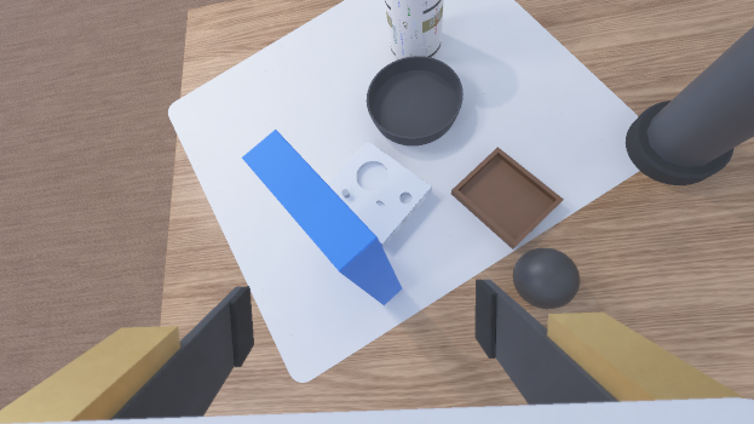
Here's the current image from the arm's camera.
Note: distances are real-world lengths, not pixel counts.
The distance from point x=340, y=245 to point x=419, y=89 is 32.5 cm.
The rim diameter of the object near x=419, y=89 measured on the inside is 10.7 cm.
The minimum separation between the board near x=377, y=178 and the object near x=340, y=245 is 1.0 cm.
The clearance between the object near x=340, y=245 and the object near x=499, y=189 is 11.1 cm.
